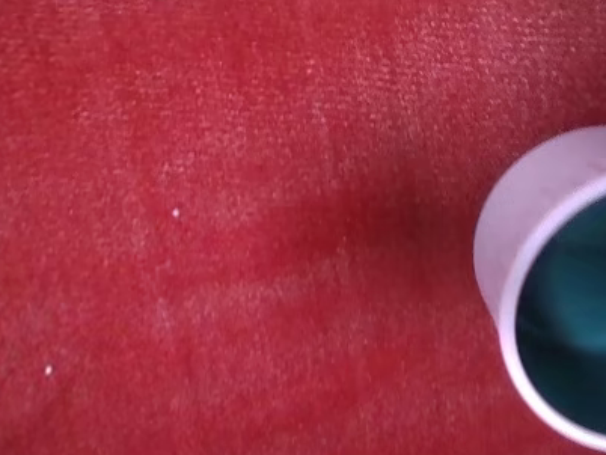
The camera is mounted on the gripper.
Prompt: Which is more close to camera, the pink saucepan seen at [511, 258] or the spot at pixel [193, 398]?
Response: pink saucepan seen at [511, 258]

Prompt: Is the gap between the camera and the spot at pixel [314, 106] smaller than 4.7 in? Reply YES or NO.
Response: NO

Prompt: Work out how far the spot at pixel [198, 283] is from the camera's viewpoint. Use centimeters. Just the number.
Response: 31.2

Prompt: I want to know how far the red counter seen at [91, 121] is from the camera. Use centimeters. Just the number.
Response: 29.1

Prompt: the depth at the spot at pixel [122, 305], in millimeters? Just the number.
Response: 314

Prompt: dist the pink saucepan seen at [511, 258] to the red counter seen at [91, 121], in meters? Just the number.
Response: 0.137

